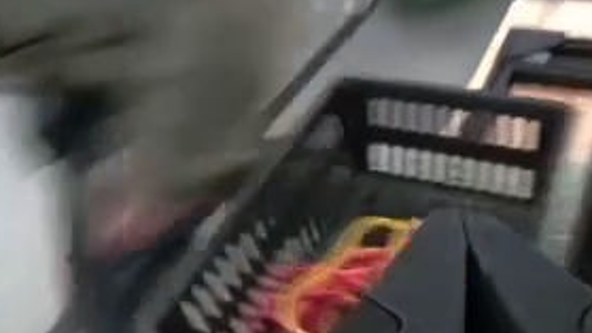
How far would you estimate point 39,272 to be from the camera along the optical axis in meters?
1.845

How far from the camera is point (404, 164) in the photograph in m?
0.321

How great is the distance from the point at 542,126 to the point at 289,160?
0.109 meters

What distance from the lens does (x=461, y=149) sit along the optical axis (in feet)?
0.982

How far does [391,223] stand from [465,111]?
0.061m

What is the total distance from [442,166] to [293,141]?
74mm

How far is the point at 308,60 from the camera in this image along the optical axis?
8.055ft

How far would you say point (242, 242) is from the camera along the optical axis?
0.259 m

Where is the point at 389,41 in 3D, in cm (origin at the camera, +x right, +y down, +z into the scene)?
(34.1, -45.3, 244.6)

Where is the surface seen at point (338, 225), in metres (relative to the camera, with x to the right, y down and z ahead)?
(0.020, 0.027, 0.316)

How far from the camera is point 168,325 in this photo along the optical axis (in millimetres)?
230

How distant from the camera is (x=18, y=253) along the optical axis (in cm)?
192.1

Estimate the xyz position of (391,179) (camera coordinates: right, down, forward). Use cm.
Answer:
(4.6, 0.6, 32.5)

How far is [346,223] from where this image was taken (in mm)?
315

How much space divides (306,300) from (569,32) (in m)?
0.557

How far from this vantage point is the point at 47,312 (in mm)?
1731
